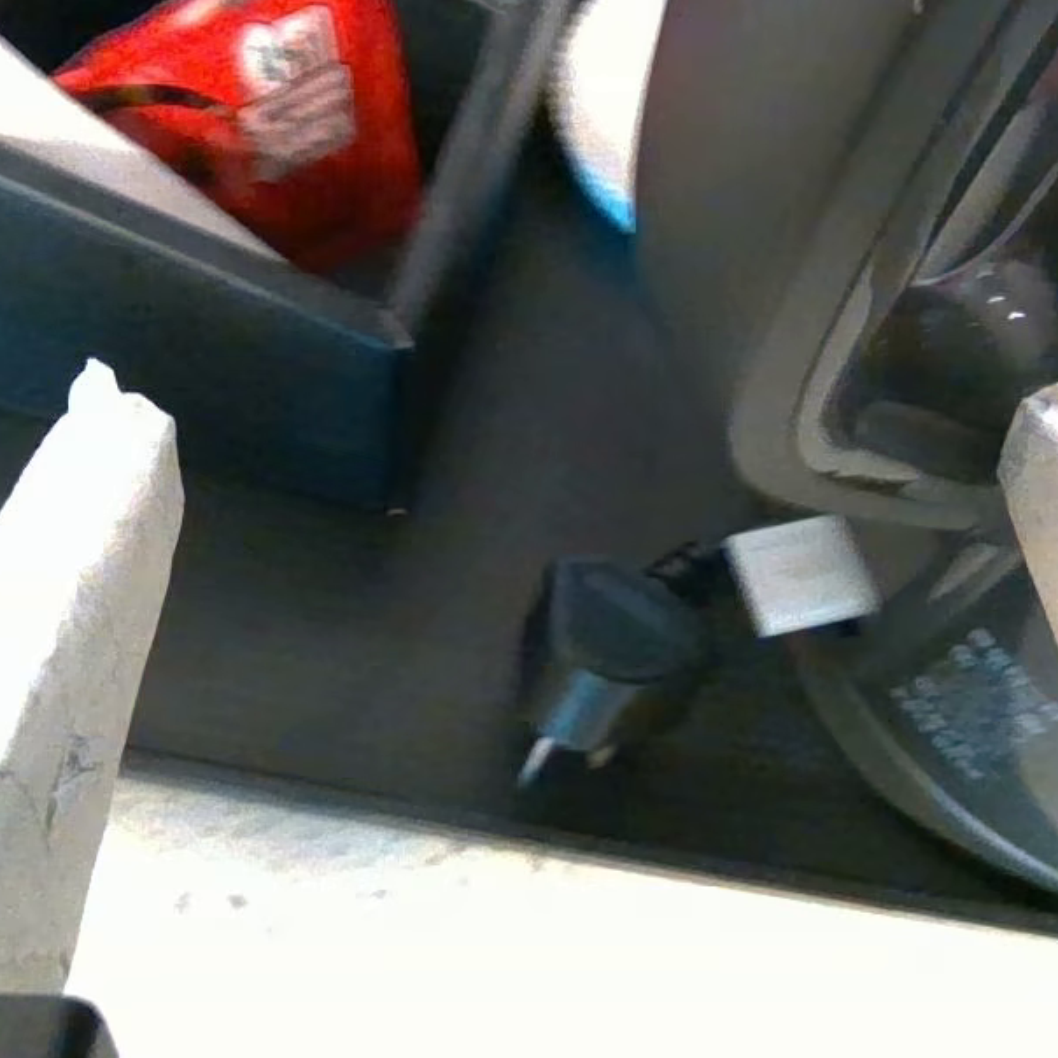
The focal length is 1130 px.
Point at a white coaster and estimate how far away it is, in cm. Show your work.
Position in the image: (796, 561)
Endpoints: (742, 590), (861, 560)
Apparent span = sqrt((861 - 742)^2 + (590 - 560)^2) = 123 px
Real span: about 2.1 cm
Depth = focal length * real span / apparent span = 1130 * 2.1 / 123 = 19.3 cm
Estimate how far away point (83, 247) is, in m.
0.178
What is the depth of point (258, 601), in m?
0.213
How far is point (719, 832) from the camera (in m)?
0.189
